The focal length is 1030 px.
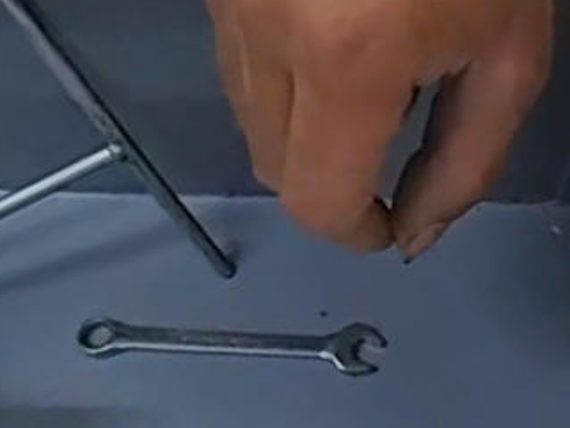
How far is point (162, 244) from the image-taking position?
1.695 ft

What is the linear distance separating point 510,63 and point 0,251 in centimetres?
33.1

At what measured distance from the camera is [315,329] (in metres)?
0.488

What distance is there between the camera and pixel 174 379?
484 mm

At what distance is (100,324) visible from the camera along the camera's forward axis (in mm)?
498

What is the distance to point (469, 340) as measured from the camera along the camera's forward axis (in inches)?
18.75

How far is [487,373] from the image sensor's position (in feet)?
1.537

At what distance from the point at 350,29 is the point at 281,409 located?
0.907 feet

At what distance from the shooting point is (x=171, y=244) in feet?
1.695

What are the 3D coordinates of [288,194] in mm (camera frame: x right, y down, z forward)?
(1, -5, 264)

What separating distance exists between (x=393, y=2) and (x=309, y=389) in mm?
277

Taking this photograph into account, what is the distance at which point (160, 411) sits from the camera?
47.9 centimetres

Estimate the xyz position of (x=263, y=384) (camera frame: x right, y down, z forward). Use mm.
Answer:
(-9, 79, 481)

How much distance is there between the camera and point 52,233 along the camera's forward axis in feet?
1.720

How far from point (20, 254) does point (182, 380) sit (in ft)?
0.343

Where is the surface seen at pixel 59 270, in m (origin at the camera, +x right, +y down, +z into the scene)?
(-0.107, 0.028, 0.513)
